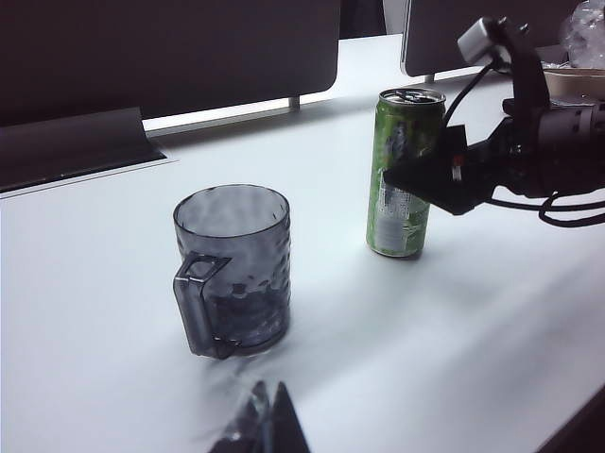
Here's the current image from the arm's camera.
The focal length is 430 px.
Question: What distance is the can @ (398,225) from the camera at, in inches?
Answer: About 15 in.

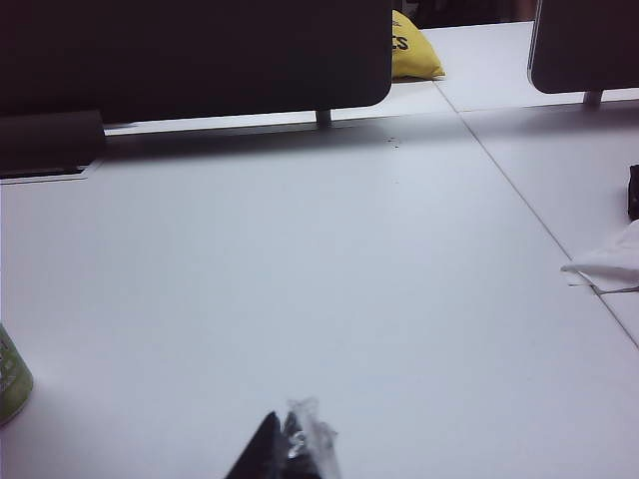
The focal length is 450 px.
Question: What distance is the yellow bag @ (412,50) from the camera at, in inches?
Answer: About 31 in.

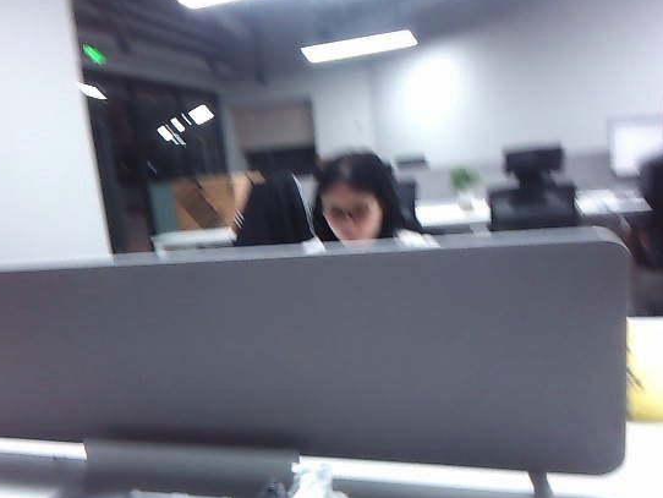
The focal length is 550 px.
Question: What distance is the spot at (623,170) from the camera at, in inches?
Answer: About 138 in.

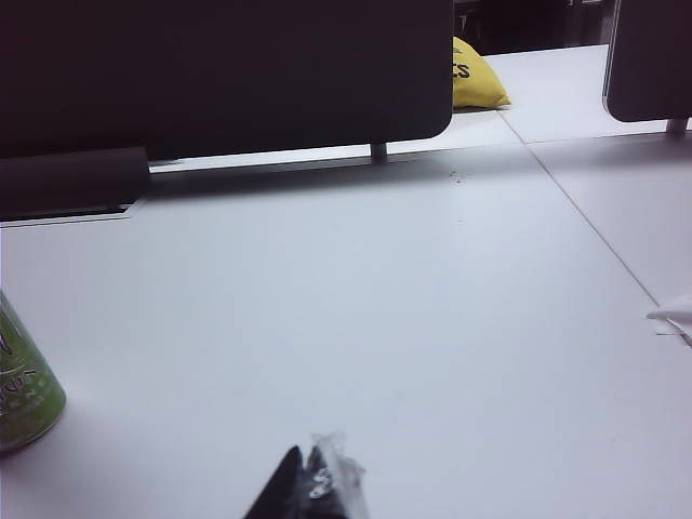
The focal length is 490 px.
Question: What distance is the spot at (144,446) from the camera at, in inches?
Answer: About 11 in.

